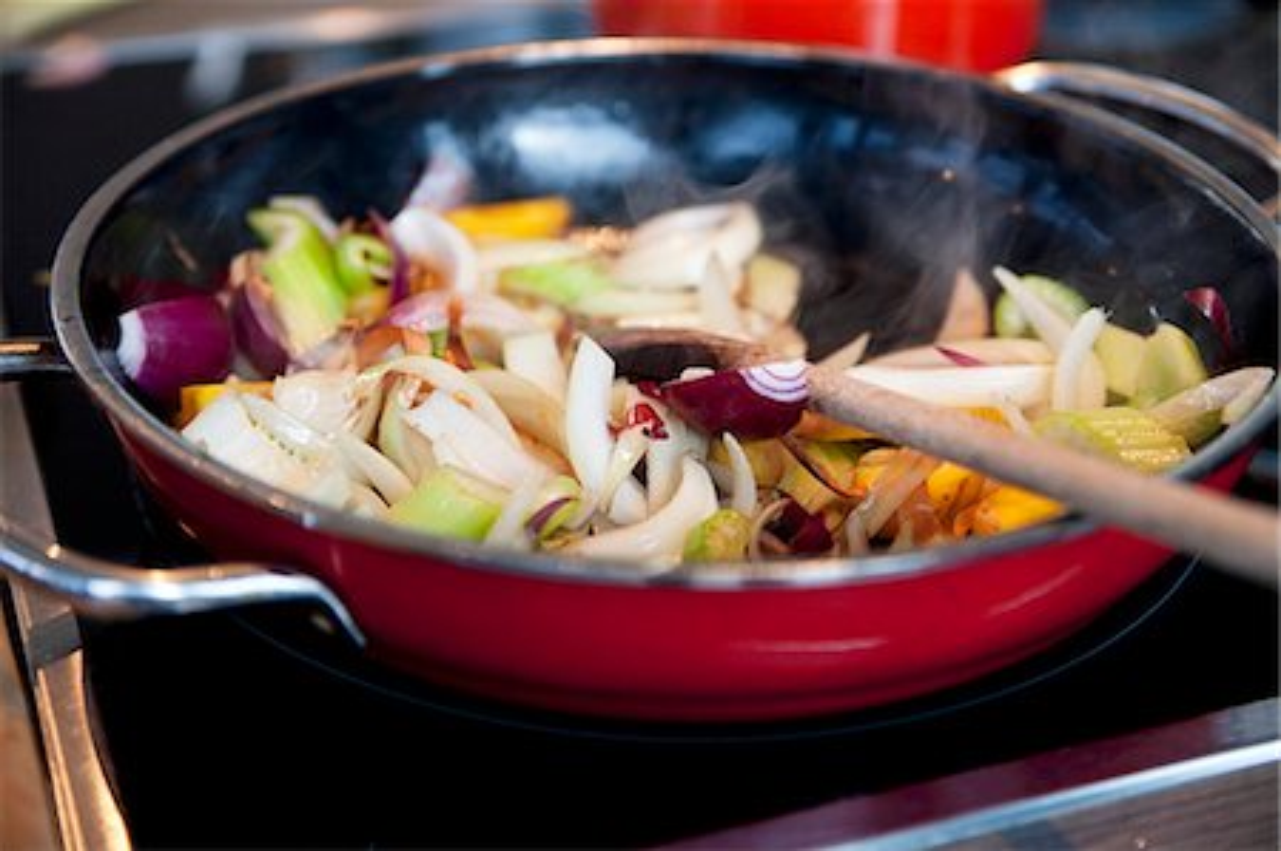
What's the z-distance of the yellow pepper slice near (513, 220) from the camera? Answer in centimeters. about 77.8 centimeters
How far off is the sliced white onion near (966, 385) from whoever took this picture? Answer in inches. about 26.0 inches
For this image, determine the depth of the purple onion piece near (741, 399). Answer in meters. about 0.608 meters
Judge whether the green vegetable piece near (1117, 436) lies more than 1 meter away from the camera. no
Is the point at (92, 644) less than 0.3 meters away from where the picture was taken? no
